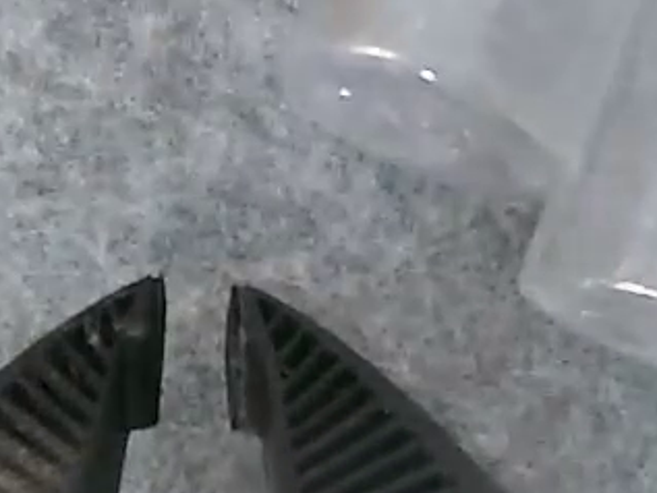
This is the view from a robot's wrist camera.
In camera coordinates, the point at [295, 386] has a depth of 4.5 inches.
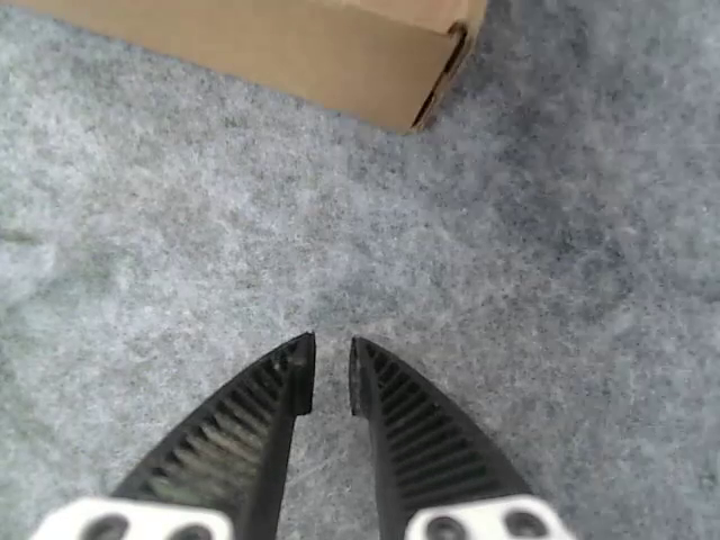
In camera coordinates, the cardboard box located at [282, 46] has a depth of 5.3 inches.
